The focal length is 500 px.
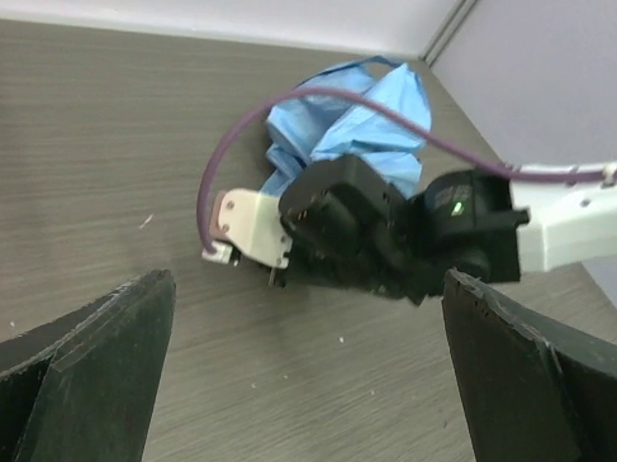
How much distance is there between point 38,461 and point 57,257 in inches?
16.60

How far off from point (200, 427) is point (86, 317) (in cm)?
34.9

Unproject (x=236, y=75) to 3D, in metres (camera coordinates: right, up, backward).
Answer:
(-0.106, 0.229, -0.730)

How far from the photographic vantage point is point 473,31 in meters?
0.986

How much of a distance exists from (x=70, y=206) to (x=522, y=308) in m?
0.476

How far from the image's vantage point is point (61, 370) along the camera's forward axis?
84 millimetres

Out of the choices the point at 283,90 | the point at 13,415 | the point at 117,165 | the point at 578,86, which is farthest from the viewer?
the point at 578,86

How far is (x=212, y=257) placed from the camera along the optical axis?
42.5cm

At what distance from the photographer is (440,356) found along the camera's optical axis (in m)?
0.570

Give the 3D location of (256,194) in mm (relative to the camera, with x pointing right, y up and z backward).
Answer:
(-43, 31, -419)

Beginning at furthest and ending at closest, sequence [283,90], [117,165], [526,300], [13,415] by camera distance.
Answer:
1. [283,90]
2. [526,300]
3. [117,165]
4. [13,415]

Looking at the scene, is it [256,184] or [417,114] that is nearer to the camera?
[417,114]

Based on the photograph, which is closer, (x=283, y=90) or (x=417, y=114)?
(x=417, y=114)

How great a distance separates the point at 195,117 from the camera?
64.1cm

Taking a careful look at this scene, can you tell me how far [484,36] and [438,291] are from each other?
2.567 ft

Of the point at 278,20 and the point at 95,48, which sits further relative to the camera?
the point at 278,20

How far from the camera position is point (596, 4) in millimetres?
788

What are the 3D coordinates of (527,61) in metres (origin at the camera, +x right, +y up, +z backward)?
(0.404, 0.313, -0.898)

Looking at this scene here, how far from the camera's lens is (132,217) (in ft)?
1.686

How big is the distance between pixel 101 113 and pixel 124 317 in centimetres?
53.3

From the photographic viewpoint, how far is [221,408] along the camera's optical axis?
43.5 centimetres

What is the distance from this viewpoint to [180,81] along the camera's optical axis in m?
0.671

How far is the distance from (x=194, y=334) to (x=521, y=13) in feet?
2.714
